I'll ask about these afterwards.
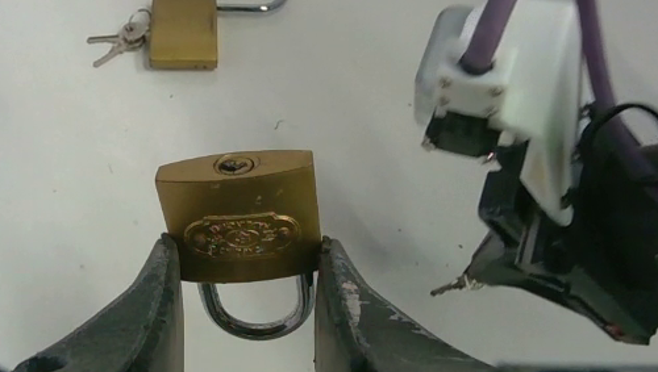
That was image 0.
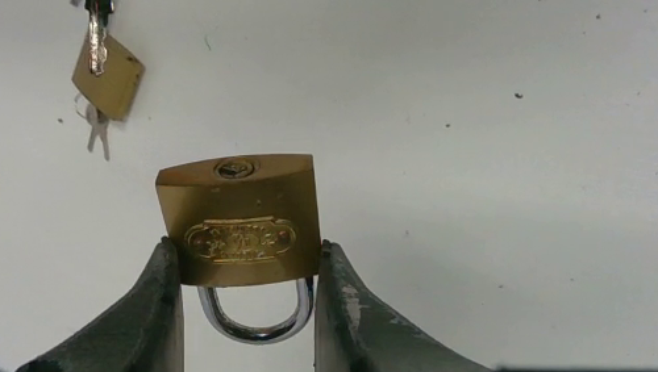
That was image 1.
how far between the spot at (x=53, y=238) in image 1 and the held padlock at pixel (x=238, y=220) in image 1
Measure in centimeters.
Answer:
46.1
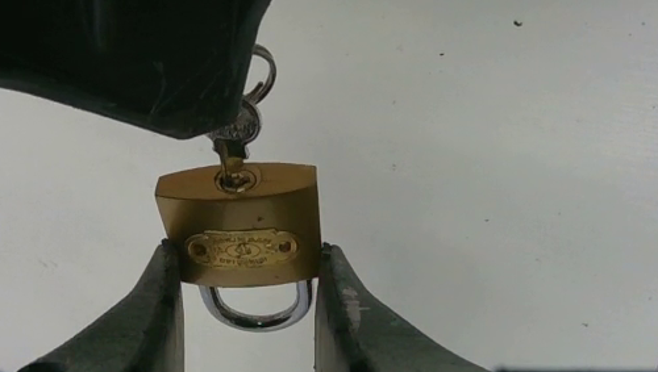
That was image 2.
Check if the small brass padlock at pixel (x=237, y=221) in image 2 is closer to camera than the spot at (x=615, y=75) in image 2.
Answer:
Yes.
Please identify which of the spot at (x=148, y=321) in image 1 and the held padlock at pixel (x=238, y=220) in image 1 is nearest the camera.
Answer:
spot at (x=148, y=321) in image 1
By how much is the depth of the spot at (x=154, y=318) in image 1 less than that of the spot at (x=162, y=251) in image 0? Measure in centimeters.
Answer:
3.8
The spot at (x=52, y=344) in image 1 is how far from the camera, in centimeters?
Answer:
53.4
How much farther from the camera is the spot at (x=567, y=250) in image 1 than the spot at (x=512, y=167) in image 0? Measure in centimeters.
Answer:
7.2
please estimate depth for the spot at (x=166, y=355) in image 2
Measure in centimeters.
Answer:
9.5
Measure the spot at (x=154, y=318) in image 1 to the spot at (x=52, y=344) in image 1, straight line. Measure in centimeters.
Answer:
52.5
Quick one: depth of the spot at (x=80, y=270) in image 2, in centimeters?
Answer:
47.5
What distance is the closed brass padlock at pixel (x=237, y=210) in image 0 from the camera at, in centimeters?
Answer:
12.9
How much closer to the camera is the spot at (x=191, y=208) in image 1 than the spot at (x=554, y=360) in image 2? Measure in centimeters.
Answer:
17.6
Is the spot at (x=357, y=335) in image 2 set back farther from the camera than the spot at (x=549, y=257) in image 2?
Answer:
No.
